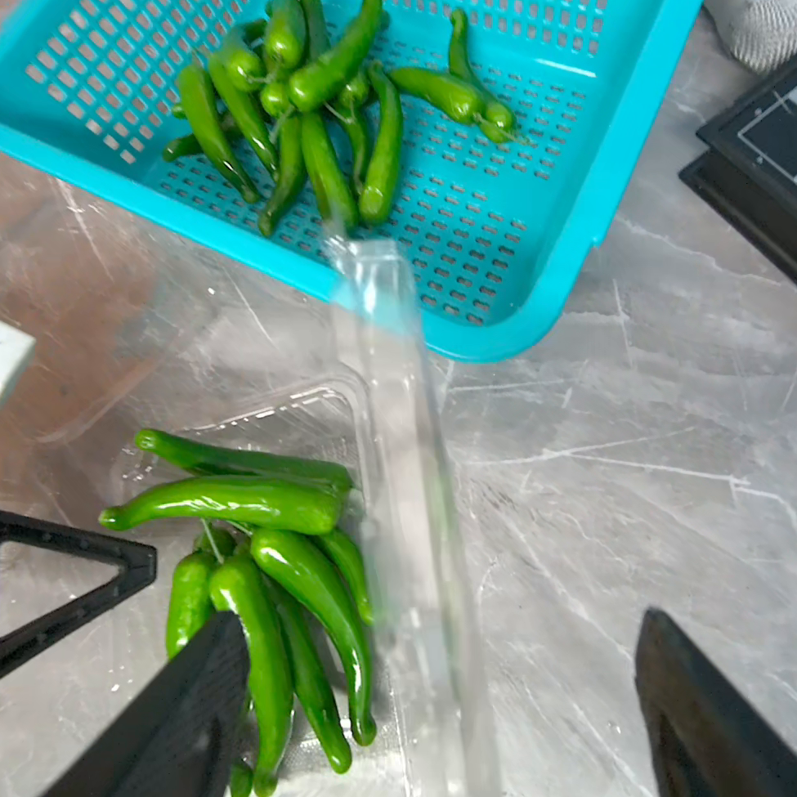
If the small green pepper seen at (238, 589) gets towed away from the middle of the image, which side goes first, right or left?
Left

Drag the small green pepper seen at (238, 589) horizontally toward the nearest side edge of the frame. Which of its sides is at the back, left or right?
Right

